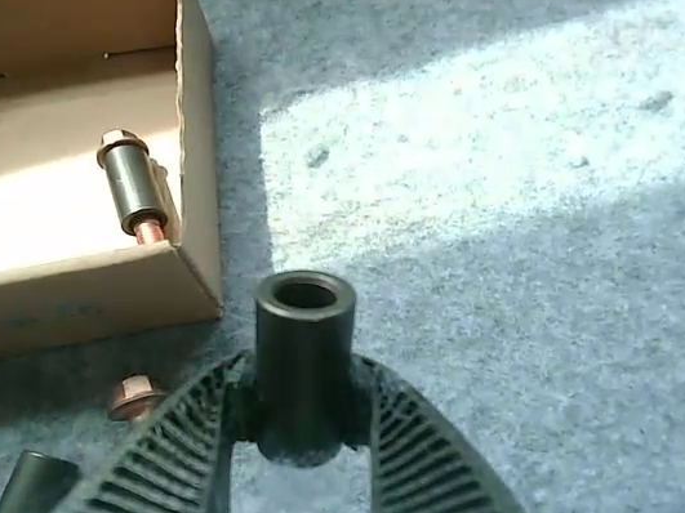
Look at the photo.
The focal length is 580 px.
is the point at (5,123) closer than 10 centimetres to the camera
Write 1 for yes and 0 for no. 0
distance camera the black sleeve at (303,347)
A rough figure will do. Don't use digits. ten centimetres
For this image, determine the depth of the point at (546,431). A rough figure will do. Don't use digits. nineteen centimetres
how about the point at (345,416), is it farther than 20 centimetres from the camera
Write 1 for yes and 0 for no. 0
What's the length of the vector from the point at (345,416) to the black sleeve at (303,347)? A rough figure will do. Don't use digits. two centimetres
